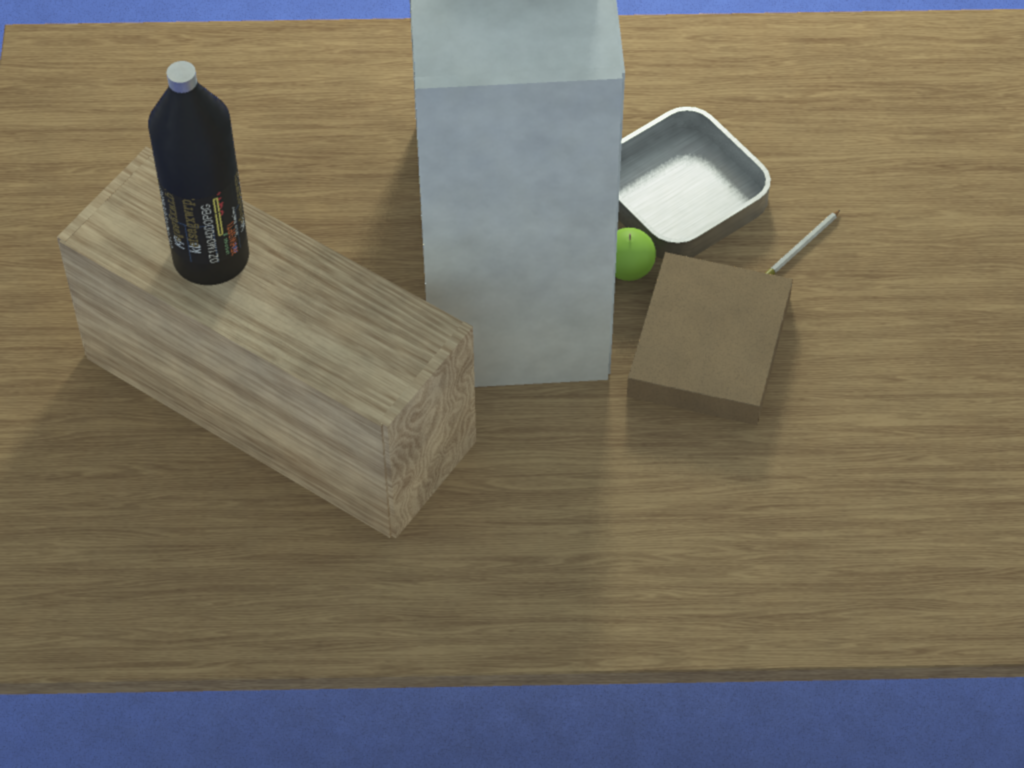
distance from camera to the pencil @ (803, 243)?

3.2 m

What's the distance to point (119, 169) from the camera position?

3.3 m

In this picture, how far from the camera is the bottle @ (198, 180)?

2.7 m

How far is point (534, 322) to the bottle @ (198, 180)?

0.5 m

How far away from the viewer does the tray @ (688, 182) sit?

3.3 m

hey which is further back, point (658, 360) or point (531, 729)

point (531, 729)

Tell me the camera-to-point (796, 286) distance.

3.2 m

